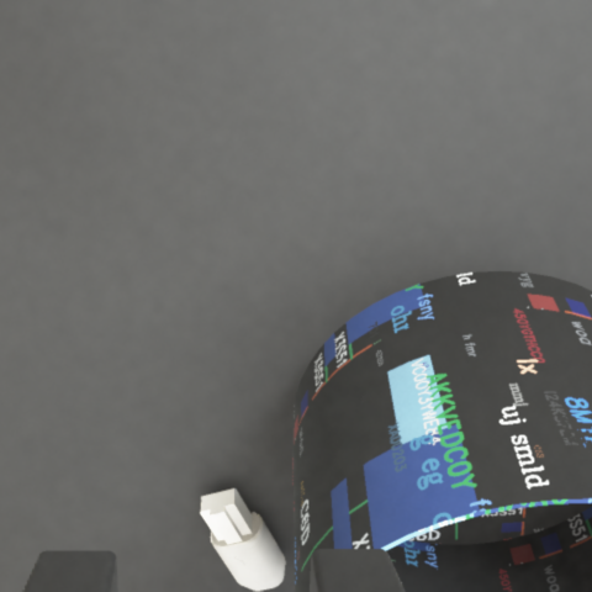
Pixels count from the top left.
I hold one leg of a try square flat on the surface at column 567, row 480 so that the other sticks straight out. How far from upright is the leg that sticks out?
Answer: 90 degrees
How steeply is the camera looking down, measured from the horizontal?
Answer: 54 degrees
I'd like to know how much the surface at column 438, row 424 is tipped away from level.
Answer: 89 degrees
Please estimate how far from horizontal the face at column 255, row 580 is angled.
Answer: 5 degrees
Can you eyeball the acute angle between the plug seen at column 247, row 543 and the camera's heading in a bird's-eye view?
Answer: 18 degrees
